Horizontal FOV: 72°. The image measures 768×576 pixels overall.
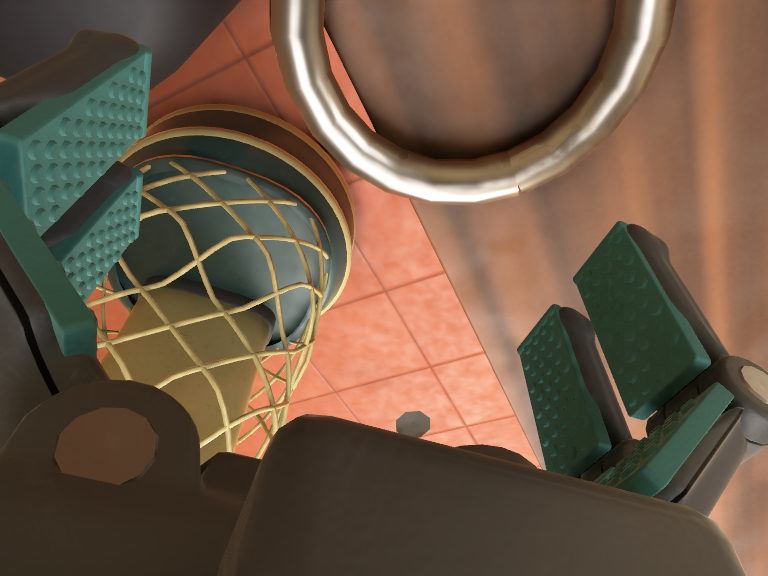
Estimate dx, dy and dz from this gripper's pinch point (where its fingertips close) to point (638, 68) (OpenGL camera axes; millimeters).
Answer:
(77, 47, -16)

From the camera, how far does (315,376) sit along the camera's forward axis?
1.712 m

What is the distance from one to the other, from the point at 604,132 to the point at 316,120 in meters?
0.090

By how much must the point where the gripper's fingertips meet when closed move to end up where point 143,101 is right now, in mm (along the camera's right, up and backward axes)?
(-47, 24, 23)

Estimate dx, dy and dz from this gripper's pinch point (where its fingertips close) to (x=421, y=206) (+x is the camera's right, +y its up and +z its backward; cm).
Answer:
(1.8, 1.6, -6.7)

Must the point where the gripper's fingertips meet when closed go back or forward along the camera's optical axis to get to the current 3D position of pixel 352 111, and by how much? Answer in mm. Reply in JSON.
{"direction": "forward", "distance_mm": 35}

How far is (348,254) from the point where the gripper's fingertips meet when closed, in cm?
106.2

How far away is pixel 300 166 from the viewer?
1.058 meters

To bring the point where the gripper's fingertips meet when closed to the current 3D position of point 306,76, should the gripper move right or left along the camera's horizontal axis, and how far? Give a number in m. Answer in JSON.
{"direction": "left", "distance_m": 0.020}

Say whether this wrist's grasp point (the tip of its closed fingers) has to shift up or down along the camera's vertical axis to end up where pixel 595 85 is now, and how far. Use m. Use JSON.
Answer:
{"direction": "up", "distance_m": 0.046}

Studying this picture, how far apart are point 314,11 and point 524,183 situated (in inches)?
3.31

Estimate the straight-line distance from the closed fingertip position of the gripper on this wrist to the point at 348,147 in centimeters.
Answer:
4.7

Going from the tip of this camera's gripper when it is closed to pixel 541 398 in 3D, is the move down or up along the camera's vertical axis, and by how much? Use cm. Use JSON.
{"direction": "down", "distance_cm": 4.5}

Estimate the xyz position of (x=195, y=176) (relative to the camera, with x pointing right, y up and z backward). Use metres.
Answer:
(-0.335, 0.198, -0.937)

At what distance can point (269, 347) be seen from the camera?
4.212 ft

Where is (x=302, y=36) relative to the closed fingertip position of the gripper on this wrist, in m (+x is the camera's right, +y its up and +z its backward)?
(-0.020, 0.056, -0.015)

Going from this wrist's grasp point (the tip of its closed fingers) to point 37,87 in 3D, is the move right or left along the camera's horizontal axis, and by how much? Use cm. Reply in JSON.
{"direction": "left", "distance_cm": 5.1}

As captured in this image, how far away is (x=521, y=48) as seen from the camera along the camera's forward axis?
16.4 cm

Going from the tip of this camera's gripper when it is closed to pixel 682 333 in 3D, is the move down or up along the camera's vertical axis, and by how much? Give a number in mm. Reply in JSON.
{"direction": "down", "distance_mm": 24}
